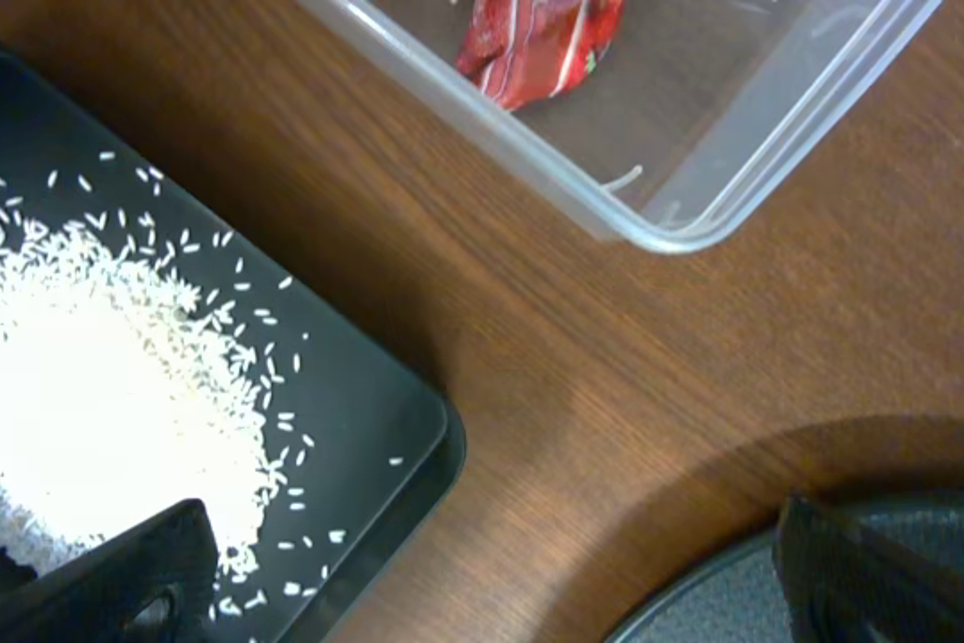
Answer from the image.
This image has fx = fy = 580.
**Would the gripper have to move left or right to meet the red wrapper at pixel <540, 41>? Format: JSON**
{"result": "right"}

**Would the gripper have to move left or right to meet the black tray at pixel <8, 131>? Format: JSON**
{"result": "left"}

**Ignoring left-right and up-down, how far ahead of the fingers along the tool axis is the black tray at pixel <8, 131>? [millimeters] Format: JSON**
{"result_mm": 175}

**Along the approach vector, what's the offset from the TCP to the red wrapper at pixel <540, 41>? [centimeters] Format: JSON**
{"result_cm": 16.9}

